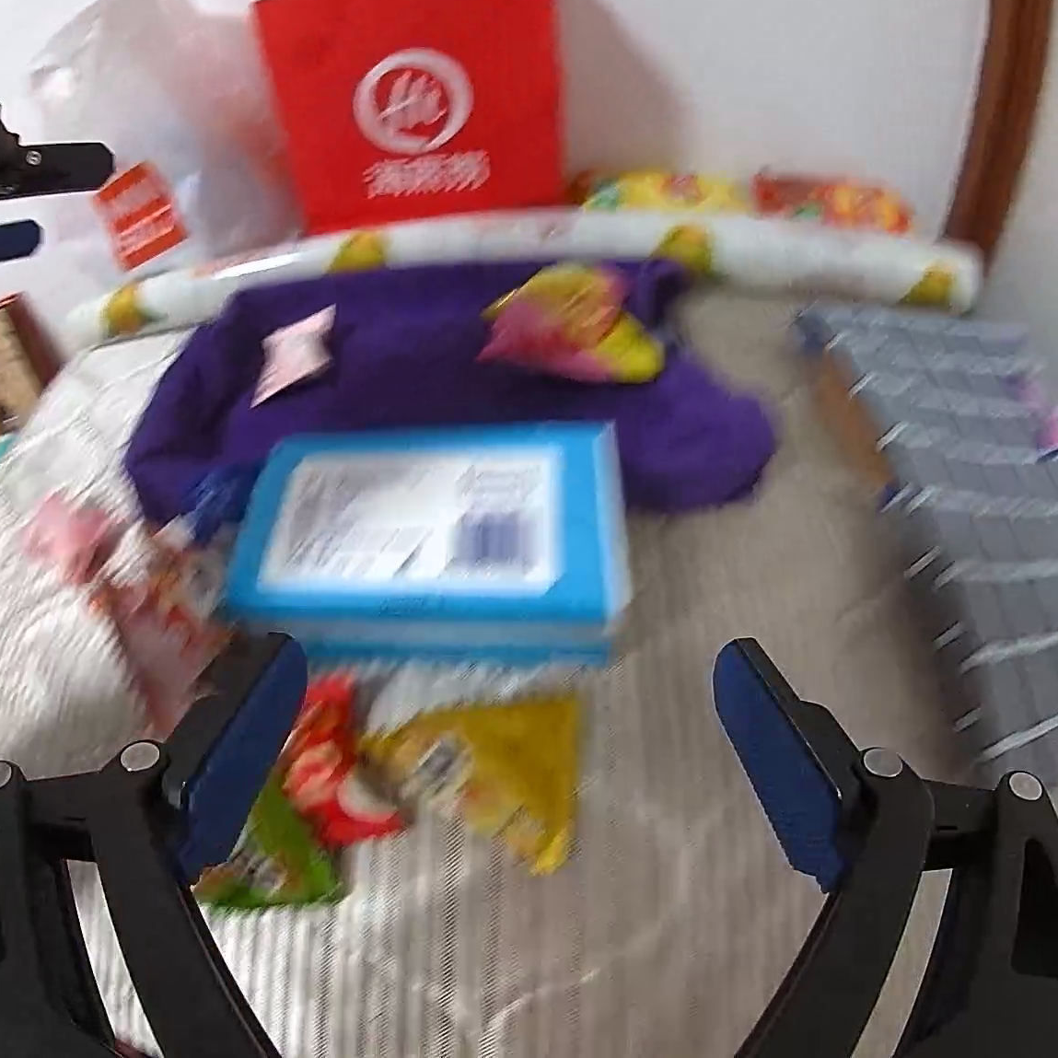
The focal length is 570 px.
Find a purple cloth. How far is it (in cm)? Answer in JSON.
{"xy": [408, 336], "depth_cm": 39.7}
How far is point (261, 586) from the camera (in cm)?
20.7
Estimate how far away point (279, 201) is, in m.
0.44
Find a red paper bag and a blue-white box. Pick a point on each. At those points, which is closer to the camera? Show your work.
Red paper bag: at (413, 78), depth: about 33.7 cm
Blue-white box: at (464, 544), depth: about 21.1 cm
Comparison: 21.1 < 33.7
Closer: blue-white box
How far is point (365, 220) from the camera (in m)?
0.44
